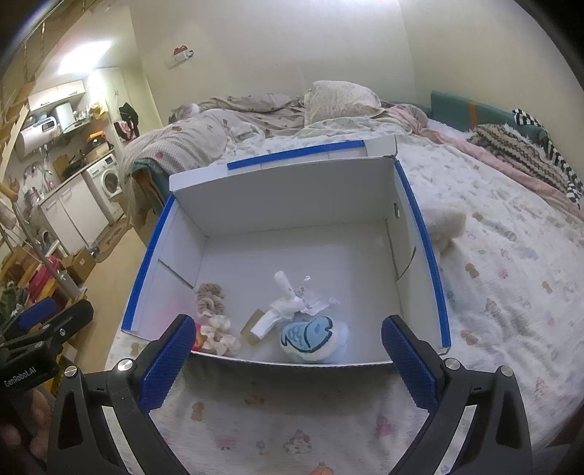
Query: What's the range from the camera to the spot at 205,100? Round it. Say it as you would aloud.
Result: One hundred twenty-eight centimetres.
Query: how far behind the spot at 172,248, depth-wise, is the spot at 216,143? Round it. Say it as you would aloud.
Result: Fifty-five centimetres.
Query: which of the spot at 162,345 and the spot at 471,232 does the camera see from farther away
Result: The spot at 471,232.
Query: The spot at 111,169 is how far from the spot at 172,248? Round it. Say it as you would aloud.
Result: Two hundred ninety-nine centimetres.
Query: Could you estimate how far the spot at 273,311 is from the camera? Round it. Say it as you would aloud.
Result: Twenty-five centimetres.
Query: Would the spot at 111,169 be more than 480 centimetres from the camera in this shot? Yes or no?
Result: No.
